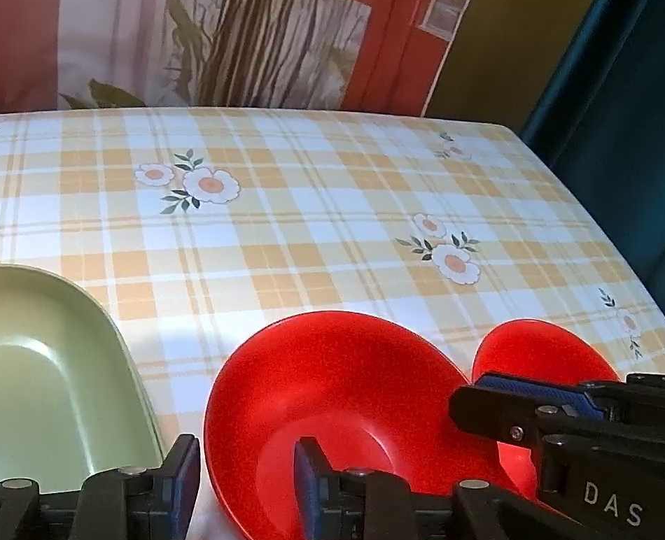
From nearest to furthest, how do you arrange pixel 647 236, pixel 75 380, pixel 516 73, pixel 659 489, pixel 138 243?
pixel 659 489, pixel 75 380, pixel 138 243, pixel 647 236, pixel 516 73

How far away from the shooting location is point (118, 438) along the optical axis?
18.3 cm

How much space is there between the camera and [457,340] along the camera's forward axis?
0.321 meters

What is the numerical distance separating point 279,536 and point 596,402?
5.34 inches

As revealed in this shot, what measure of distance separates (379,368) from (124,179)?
0.215m

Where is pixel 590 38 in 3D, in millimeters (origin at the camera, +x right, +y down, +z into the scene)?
(374, -328, 620)

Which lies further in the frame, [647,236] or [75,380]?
[647,236]

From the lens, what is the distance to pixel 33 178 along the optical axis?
303mm

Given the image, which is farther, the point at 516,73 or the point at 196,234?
the point at 516,73

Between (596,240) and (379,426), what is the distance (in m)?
0.373

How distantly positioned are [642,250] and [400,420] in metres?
0.410

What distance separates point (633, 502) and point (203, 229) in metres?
0.276

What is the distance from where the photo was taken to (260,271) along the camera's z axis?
0.308 metres

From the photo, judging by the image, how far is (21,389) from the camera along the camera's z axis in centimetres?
18.8

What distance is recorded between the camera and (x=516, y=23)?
23.37 inches

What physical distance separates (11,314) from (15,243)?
0.087 m

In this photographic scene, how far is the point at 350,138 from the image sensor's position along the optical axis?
0.458m

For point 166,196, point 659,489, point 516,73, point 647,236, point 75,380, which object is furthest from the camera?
point 516,73

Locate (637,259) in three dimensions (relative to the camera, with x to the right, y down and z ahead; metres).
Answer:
(0.331, -0.020, 0.494)

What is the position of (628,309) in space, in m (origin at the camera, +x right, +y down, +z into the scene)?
(0.273, 0.028, 0.421)

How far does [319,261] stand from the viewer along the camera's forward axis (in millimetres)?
329

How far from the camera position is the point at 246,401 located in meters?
0.206

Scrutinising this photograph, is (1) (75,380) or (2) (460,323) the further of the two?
(2) (460,323)
